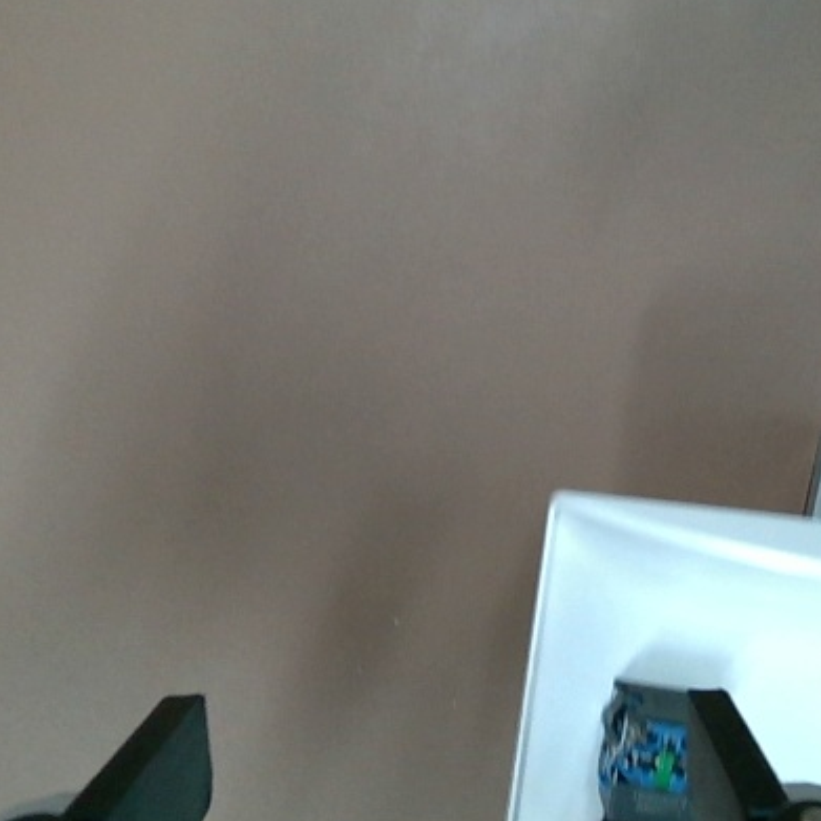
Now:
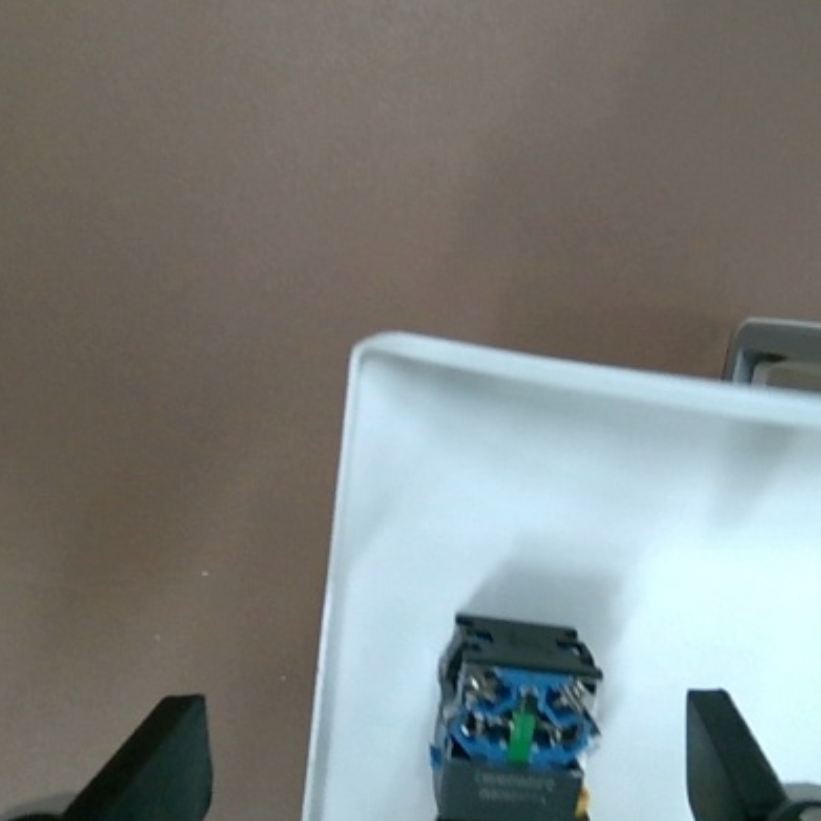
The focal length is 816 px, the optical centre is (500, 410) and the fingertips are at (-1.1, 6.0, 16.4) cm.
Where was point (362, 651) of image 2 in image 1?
[550, 703]
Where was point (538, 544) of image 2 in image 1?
[673, 632]
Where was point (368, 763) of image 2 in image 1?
[552, 783]
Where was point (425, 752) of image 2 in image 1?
[592, 774]
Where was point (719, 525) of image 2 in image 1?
[804, 623]
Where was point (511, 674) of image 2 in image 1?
[657, 725]
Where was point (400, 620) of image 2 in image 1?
[577, 682]
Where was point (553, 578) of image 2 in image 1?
[682, 655]
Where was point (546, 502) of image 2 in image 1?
[680, 604]
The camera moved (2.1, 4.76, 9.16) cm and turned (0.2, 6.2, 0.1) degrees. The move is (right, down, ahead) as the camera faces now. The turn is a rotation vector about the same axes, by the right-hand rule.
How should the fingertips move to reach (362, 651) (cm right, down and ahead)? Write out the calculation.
Match in image 1: (550, 703)
Lens distortion: small
Without the rotation = (550, 703) rotated by (-0.2, -6.2, -0.1) degrees = (462, 706)
Parallax in x = 462 - 362 = 100 px
Pixels from centre = 462 - 500 = -38 px
Depth = (focal length * move right - pixels from centre * move ahead) / parallax = (816 * 2.1 - (-38) * 9.16) / 100 = (1713.6 - (-348.08)) / 100 = 2061.68 / 100 = 20.6 cm
Right of the camera = (x - centre x) * depth / focal length = (362 - 500) * 20.6 / 816 = -3.5 cm
Down from the camera = (y - centre y) * depth / focal length = (651 - 410) * 20.6 / 816 = 6.1 cm
From the fingertips = (right, down, depth) - fingertips = (-3.5, 6.1, 20.6) - (-1.1, 6.0, 16.4) = (-2.4, 0.1, 4.2) cm
Is that point where the fingertips would close? no
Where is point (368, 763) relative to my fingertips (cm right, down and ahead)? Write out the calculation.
Match in image 1: (552, 783)
Lens distortion: small
Without the rotation = (552, 783) rotated by (-0.2, -6.2, -0.1) degrees = (464, 786)
Parallax in x = 464 - 368 = 96 px
Pixels from centre = 464 - 500 = -36 px
Depth = (focal length * move right - pixels from centre * move ahead) / parallax = (816 * 2.1 - (-36) * 9.16) / 96 = (1713.6 - (-329.76)) / 96 = 2043.36 / 96 = 21.3 cm
Right of the camera = (x - centre x) * depth / focal length = (368 - 500) * 21.3 / 816 = -3.4 cm
Down from the camera = (y - centre y) * depth / focal length = (763 - 410) * 21.3 / 816 = 9.2 cm
From the fingertips = (right, down, depth) - fingertips = (-3.4, 9.2, 21.3) - (-1.1, 6.0, 16.4) = (-2.3, 3.2, 4.9) cm
Is that point where the fingertips would close? no
